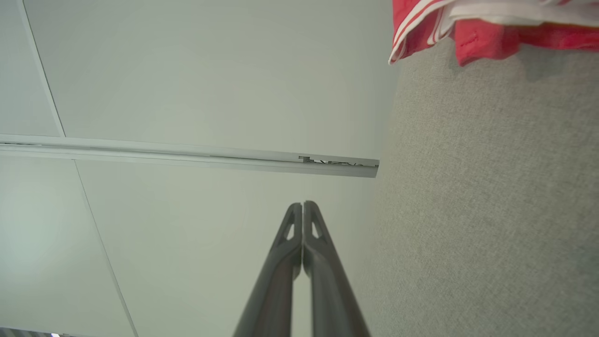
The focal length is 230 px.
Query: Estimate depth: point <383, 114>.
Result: Around 69.0 centimetres.
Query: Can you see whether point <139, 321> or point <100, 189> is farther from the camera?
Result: Point <139, 321>.
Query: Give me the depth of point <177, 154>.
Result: Around 75.4 centimetres.
